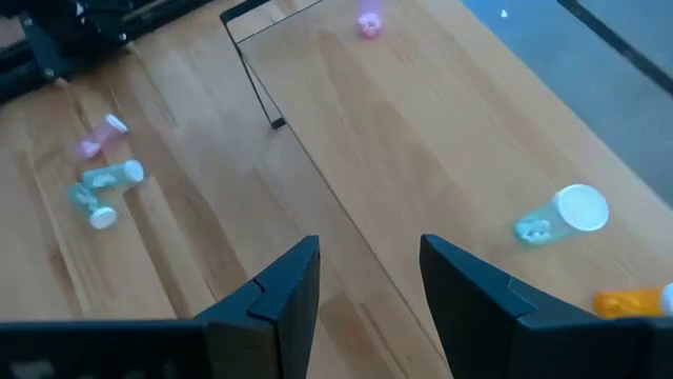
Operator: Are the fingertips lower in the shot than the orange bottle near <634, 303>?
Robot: no
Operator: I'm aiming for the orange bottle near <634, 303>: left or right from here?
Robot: right
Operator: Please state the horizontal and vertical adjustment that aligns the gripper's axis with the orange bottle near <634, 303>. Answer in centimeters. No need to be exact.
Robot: right by 17, then down by 8
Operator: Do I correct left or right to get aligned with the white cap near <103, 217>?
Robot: left
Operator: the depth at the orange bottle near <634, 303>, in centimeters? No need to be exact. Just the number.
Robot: 21
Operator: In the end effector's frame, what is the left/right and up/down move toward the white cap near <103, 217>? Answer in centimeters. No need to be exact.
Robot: left by 29, then down by 11
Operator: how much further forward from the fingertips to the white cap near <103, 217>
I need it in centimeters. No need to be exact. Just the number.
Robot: 26
